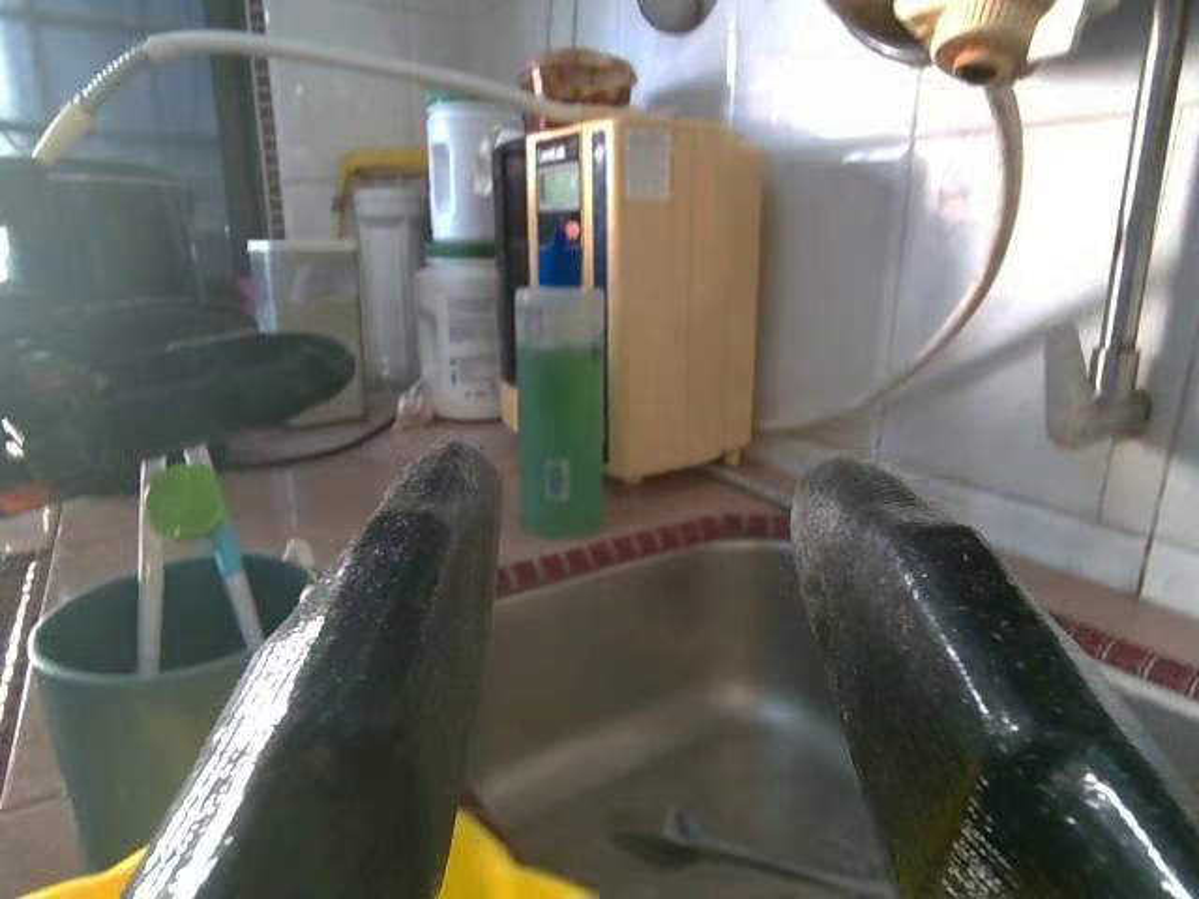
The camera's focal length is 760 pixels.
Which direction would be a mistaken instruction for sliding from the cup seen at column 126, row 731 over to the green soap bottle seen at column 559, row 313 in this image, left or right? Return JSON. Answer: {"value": "left"}
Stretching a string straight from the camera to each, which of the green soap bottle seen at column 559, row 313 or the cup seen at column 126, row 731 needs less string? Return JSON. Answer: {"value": "the cup"}
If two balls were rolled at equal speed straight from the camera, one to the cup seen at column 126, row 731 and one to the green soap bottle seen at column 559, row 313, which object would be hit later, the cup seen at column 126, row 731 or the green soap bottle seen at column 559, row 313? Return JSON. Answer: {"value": "the green soap bottle"}
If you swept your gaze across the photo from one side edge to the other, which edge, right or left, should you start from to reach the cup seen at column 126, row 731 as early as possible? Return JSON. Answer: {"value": "left"}
